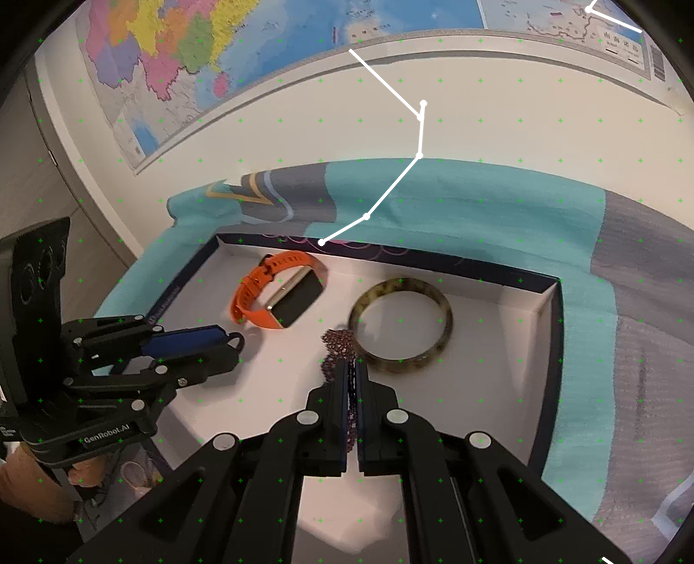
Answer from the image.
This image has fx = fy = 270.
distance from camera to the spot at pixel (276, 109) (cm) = 21.7
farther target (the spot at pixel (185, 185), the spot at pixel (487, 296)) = spot at pixel (185, 185)
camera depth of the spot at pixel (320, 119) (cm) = 21.2
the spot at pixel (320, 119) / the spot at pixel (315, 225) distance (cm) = 11.4
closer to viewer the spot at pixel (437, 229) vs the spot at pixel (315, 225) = spot at pixel (437, 229)
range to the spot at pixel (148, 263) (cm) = 36.2
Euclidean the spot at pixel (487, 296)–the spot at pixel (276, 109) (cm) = 26.2
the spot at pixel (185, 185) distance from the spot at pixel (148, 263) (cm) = 16.9
